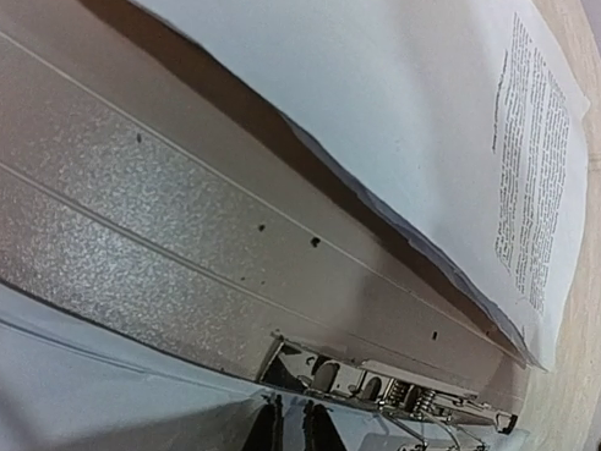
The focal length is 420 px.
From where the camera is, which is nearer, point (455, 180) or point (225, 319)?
point (225, 319)

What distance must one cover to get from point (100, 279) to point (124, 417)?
1.11 inches

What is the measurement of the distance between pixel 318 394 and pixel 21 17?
4.18 inches

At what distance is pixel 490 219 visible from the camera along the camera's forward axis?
0.153 m

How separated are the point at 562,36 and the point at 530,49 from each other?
11.4 centimetres

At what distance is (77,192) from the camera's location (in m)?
0.068

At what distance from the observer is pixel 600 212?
326 mm

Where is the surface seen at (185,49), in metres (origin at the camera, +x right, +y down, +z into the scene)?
(-0.024, -0.037, 0.080)

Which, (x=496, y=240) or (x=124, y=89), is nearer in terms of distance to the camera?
(x=124, y=89)

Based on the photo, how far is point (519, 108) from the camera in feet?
0.591

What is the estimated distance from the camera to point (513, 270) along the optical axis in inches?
6.65

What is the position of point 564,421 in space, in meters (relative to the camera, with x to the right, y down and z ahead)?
(0.232, 0.174, 0.290)

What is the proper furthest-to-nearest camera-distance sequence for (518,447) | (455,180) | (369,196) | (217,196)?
(518,447), (455,180), (369,196), (217,196)

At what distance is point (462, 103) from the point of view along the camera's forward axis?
14.2cm

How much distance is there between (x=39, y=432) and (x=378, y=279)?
0.094 m

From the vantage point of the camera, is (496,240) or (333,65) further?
(496,240)

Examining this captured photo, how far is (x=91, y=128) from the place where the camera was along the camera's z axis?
0.069 m

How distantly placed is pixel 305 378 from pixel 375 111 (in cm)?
7.2

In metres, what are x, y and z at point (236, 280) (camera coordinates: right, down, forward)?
(-0.014, 0.012, 0.089)

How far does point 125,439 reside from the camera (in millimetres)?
71

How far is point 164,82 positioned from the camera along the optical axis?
77mm

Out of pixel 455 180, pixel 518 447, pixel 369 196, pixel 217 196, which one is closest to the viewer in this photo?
pixel 217 196

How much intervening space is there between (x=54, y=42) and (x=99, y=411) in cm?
7.1
